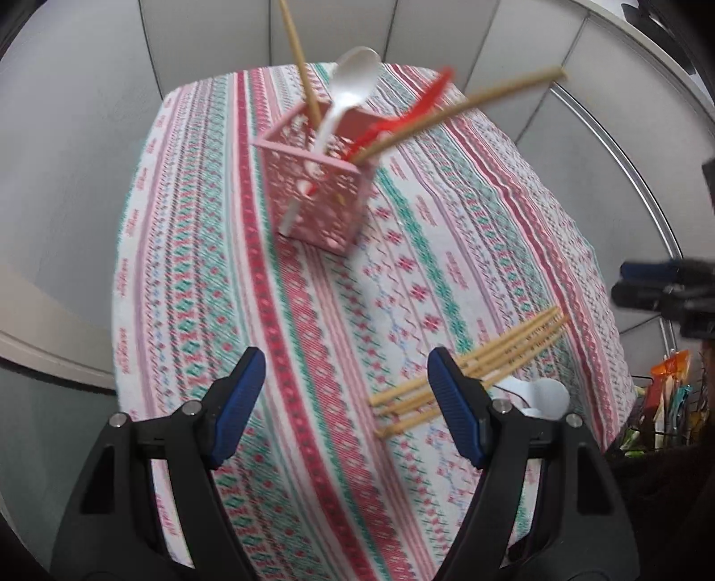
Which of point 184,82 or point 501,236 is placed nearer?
point 501,236

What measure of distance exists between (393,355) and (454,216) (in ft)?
0.527

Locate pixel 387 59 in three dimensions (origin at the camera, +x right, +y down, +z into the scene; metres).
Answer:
(0.150, -0.802, 0.736)

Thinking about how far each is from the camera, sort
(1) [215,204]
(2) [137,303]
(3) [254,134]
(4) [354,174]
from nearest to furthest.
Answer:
(4) [354,174] → (2) [137,303] → (1) [215,204] → (3) [254,134]

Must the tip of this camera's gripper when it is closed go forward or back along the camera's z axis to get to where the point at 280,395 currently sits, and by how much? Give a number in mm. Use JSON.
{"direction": "forward", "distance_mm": 47}

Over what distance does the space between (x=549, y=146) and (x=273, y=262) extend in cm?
90.5

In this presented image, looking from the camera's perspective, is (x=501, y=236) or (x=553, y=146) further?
(x=553, y=146)

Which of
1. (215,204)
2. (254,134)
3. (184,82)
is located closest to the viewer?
(215,204)

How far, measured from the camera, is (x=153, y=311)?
18.5cm

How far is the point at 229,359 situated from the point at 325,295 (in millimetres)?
88

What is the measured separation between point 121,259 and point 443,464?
1.093 feet

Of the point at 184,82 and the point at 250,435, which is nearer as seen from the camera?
the point at 250,435

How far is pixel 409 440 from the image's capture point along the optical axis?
0.174 m

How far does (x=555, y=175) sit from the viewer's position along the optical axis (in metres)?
0.627

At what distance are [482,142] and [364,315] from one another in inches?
13.21

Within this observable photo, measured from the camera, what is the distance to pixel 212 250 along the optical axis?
0.705 feet

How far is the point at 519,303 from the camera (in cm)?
23.3

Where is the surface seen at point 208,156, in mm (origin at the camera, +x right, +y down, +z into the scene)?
(-159, -147, 266)

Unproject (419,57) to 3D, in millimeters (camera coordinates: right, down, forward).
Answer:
(273, -838, 738)

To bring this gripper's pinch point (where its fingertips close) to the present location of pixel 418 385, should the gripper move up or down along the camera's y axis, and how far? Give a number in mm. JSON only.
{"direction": "down", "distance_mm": 41}

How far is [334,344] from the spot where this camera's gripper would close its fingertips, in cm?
6.9

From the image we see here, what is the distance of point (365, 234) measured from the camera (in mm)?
242

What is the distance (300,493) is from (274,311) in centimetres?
13.7

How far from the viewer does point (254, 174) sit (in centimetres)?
25.8

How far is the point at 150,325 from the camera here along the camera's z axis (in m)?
0.180

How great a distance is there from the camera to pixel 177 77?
22.15 inches

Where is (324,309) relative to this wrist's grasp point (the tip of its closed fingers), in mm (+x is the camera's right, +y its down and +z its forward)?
(-16, -15, 77)
